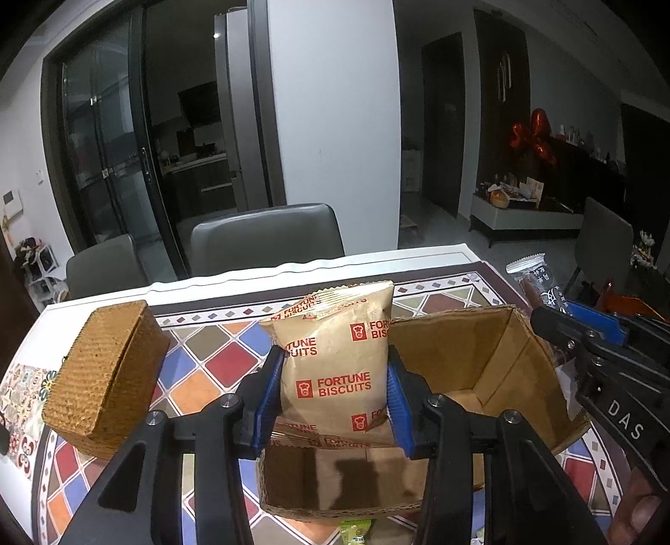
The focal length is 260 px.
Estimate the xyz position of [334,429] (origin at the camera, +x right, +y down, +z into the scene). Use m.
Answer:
(0.000, 0.059, 0.085)

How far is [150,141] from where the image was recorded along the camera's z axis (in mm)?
1026

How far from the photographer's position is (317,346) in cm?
9.4

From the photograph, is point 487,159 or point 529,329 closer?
point 529,329

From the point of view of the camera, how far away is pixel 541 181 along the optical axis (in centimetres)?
187.9

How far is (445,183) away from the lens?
2750 mm

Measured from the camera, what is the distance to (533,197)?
1.889 metres

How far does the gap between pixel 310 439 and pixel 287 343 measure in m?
0.041

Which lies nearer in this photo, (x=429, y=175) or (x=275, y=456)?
(x=275, y=456)

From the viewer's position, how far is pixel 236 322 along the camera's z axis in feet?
1.420

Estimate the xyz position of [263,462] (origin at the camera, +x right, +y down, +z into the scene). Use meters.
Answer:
(-0.039, 0.105, 0.113)

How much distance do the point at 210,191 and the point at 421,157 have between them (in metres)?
2.751

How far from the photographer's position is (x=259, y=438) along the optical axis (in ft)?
0.198

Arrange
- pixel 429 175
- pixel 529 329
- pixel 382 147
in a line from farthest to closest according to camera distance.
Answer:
pixel 429 175 → pixel 382 147 → pixel 529 329

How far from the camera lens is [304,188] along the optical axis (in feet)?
4.041

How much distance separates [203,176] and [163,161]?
81.7cm

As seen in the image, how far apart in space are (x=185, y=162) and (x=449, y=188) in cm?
328.1
